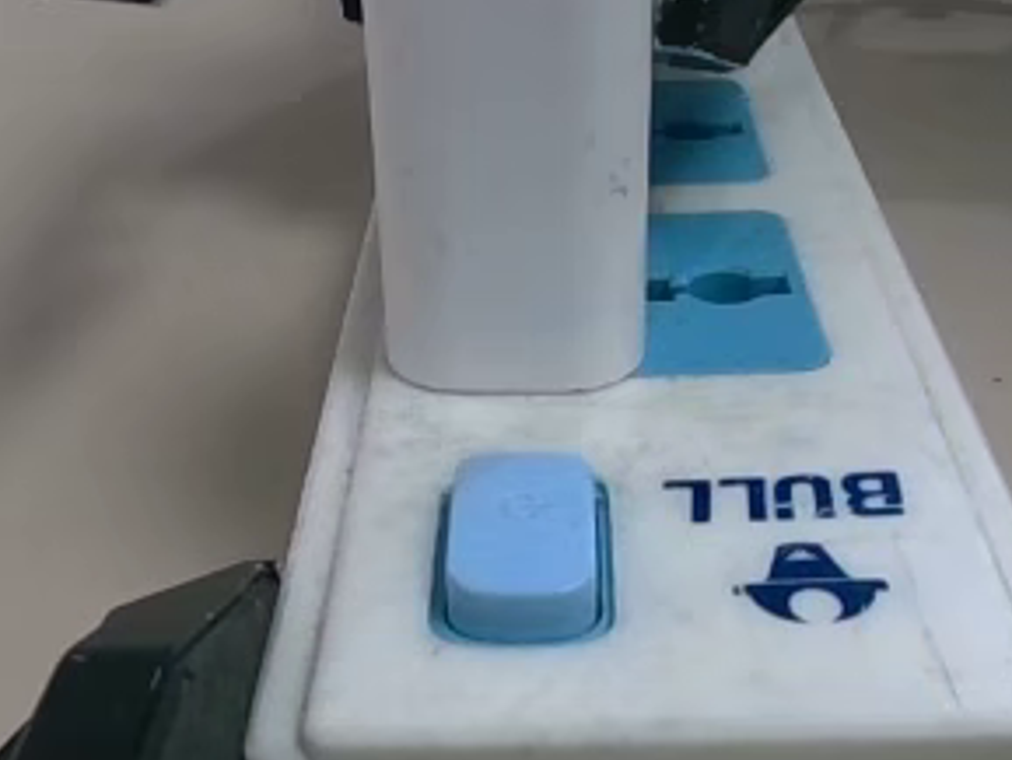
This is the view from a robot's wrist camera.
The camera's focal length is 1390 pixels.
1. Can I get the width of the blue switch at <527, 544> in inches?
0.5 inches
